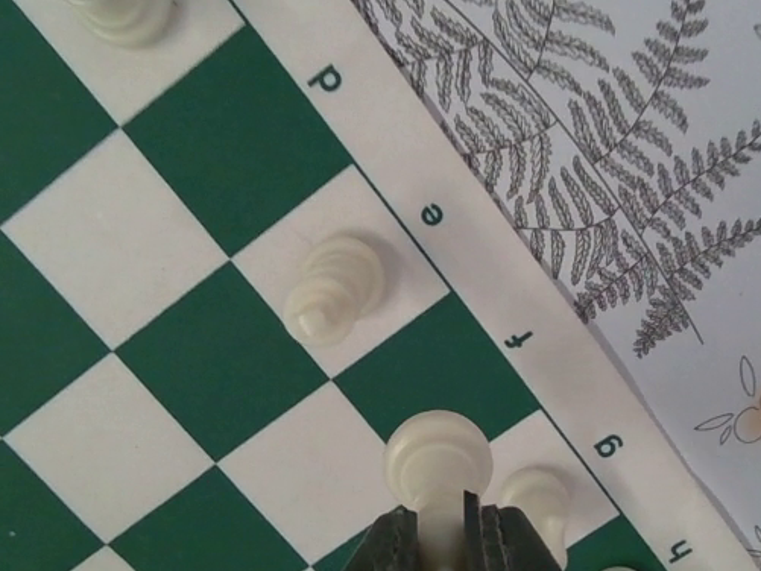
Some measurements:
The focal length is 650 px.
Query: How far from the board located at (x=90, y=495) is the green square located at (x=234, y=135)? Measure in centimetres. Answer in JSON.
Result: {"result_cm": 9.7}
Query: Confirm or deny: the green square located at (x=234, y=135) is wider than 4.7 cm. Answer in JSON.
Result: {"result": false}
